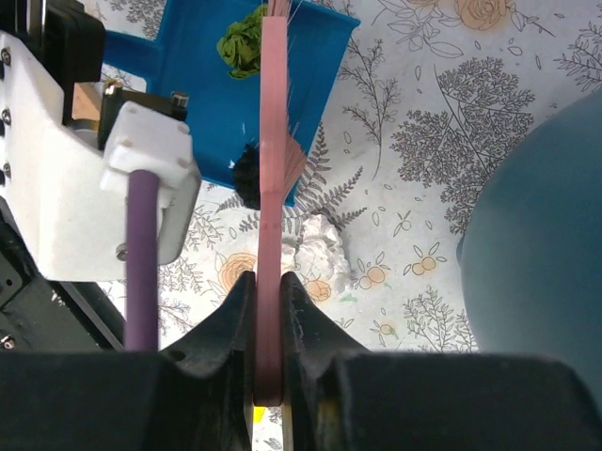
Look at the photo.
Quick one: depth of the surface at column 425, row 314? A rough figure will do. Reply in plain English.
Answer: The surface at column 425, row 314 appears at a camera distance of 300 mm.
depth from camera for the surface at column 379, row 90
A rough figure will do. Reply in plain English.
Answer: The depth of the surface at column 379, row 90 is 273 mm.
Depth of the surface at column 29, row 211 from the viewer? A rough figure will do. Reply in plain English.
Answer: By my estimate, the surface at column 29, row 211 is 122 mm from the camera.
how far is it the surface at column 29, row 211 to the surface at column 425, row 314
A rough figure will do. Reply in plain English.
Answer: The 3D distance between the surface at column 29, row 211 and the surface at column 425, row 314 comes to 259 mm.
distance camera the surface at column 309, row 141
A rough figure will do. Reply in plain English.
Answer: From the lens, the surface at column 309, row 141 is about 270 mm away.
